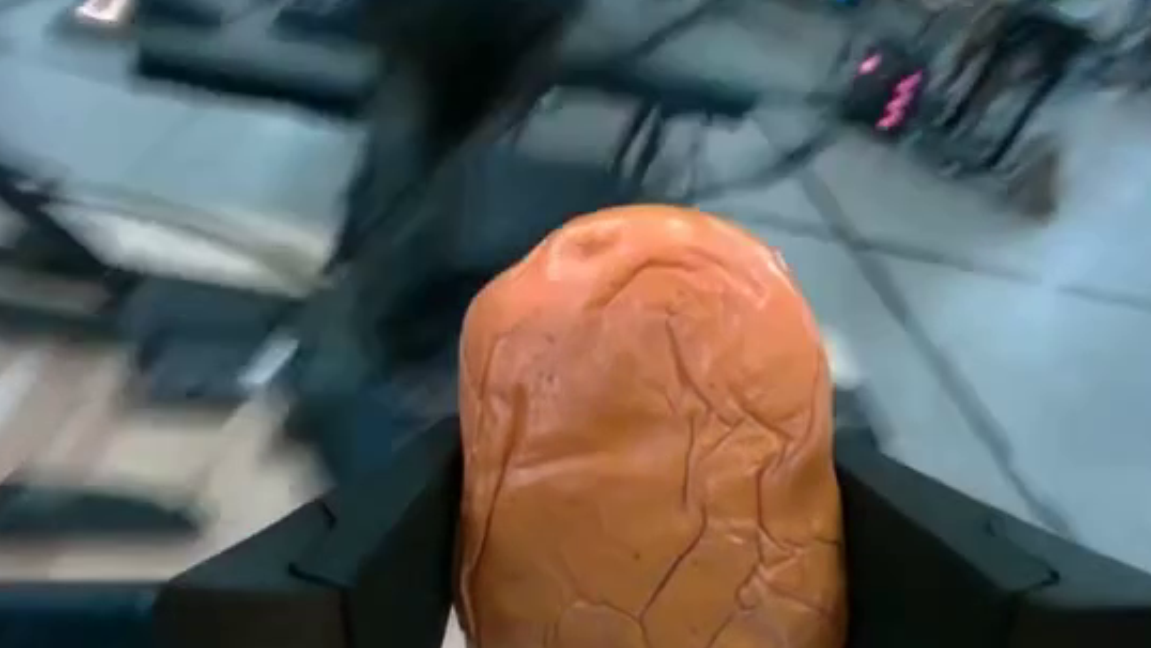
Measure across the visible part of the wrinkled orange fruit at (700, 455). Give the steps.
Real size ≈ 4.6 cm
Edges: (463, 455), (831, 455)
Size in the image = 831 - 463 = 368 px
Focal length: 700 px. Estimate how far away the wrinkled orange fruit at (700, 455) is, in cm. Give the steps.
Distance from the camera = focal length * real size / size in the image = 700 * 4.6 / 368 = 8.7 cm
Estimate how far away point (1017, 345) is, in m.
2.451
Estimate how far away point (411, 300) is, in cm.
20.5
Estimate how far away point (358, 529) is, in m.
0.069
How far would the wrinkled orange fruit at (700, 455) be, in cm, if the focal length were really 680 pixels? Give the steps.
Distance from the camera = focal length * real size / size in the image = 680 * 4.6 / 368 = 8.5 cm
